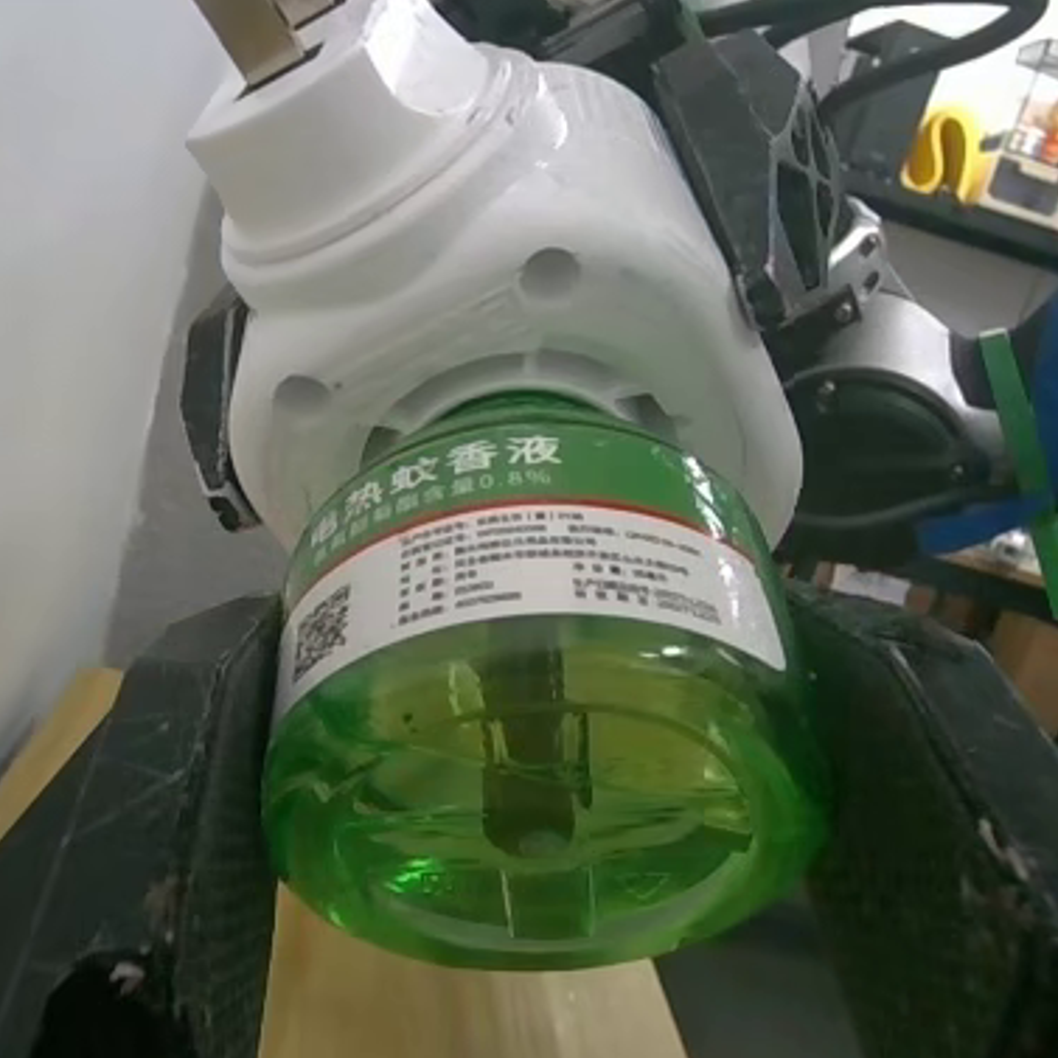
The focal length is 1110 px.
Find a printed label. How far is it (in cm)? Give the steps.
Position in the image: (512, 559)
Edges: (290, 617), (759, 574)
Span in pixels = sqrt((759 - 290)**2 + (617 - 574)**2) = 471 px
Real span ~ 3.4 cm
Distance = focal length * real span / span in pixels = 1110 * 3.4 / 471 = 8.0 cm
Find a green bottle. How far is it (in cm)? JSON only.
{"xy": [618, 770], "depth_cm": 8.2}
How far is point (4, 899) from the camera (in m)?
0.06
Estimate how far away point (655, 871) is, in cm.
9.2
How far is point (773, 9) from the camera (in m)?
0.21
